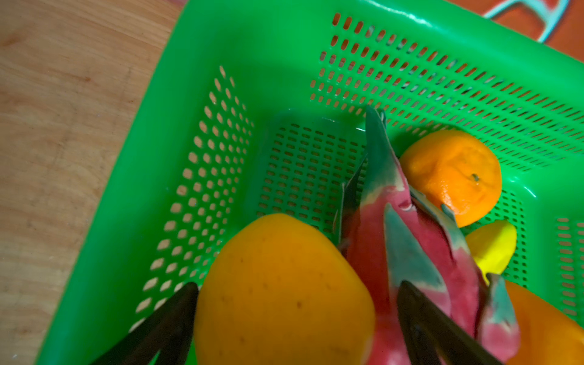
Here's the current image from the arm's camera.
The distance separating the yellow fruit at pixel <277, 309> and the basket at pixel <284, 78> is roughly 134 mm.
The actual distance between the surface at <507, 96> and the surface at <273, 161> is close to 169 mm.
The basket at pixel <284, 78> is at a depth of 149 mm.
